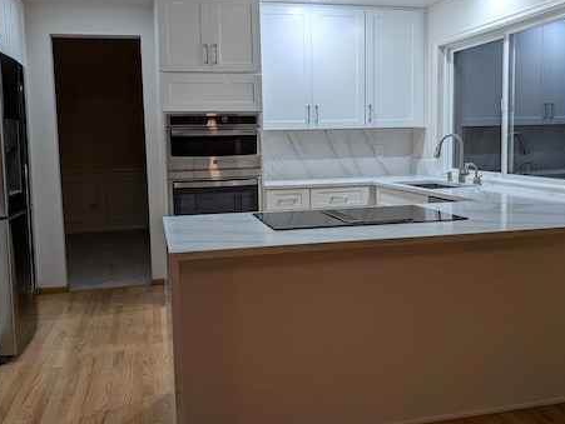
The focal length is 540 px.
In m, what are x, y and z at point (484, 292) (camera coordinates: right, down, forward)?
(0.84, 0.33, 2.25)

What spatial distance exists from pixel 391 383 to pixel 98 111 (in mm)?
6222

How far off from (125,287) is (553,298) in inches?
132

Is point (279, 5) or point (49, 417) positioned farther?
point (279, 5)

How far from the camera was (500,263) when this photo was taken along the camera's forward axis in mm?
2251

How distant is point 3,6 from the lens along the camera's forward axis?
340cm

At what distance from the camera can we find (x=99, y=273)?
5.02m

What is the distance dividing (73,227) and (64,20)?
3722 mm

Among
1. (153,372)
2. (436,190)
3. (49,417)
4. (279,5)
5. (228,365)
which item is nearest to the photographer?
(228,365)

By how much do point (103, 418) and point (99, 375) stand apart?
0.47m

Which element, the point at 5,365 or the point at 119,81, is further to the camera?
the point at 119,81

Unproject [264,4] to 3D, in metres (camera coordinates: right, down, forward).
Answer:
(-0.14, -1.62, 4.13)

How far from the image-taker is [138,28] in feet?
13.8

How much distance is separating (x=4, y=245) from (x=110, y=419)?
4.10 ft

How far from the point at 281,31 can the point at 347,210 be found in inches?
87.8

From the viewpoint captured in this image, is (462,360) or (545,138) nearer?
(462,360)

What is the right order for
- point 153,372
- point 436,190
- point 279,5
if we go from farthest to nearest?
point 279,5 > point 436,190 > point 153,372

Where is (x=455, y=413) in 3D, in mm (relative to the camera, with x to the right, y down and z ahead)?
(731, 851, 2289)

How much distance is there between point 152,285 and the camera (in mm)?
4547

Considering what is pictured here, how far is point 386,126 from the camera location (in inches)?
178

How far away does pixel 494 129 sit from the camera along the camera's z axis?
3951 mm

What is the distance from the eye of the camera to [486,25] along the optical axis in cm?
370

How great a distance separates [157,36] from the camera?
12.5ft
